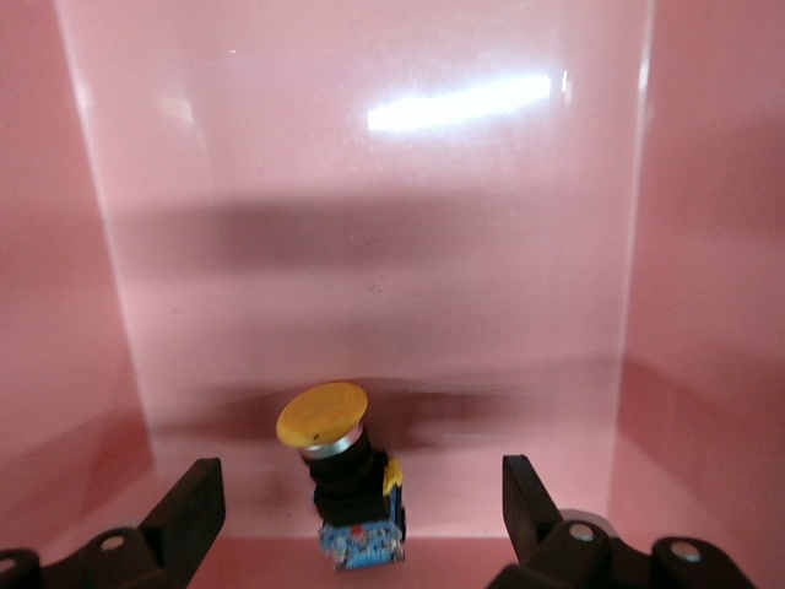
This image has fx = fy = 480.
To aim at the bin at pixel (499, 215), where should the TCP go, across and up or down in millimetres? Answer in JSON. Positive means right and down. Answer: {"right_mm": 52, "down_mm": -88}
